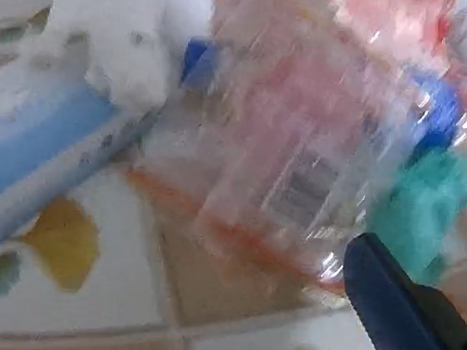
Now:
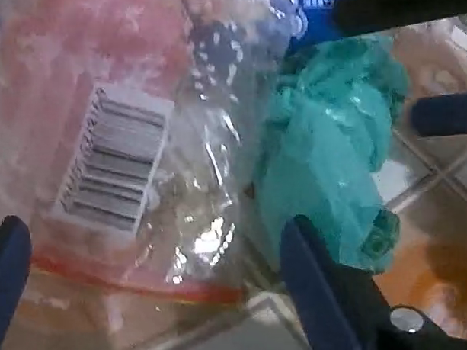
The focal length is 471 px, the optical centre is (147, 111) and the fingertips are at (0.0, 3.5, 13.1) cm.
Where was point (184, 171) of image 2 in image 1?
[342, 206]
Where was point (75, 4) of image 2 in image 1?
[296, 79]
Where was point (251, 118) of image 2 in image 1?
[384, 186]
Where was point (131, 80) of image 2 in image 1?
[325, 142]
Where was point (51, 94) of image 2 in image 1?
[272, 135]
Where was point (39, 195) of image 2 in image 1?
[252, 196]
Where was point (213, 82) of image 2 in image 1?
[370, 157]
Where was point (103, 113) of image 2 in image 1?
[304, 158]
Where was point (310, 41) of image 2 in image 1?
[425, 146]
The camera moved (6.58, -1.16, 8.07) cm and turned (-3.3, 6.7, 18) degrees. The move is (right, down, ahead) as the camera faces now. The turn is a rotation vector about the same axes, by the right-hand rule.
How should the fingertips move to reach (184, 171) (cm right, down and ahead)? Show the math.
Same point in image 1: (342, 206)
Lens distortion: too large to triangulate
Depth ≈ 14.2 cm
Right of the camera = (x − centre x) × depth / focal length = (184 − 147) × 14.2 / 471 = 1.1 cm
Down from the camera = (y − centre y) × depth / focal length = (171 − 111) × 14.2 / 471 = 1.8 cm
From the fingertips = (right, down, depth) − fingertips = (1.1, 1.8, 14.2) − (0.0, 3.5, 13.1) = (1.1, -1.7, 1.1) cm
Between the fingers? no
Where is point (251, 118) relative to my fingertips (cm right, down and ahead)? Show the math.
Same point in image 1: (384, 186)
Lens distortion: too large to triangulate
Depth ≈ 14.9 cm
Right of the camera = (x − centre x) × depth / focal length = (251 − 147) × 14.9 / 471 = 3.3 cm
Down from the camera = (y − centre y) × depth / focal length = (118 − 111) × 14.9 / 471 = 0.2 cm
From the fingertips = (right, down, depth) − fingertips = (3.3, 0.2, 14.9) − (0.0, 3.5, 13.1) = (3.3, -3.3, 1.8) cm
Between the fingers? no
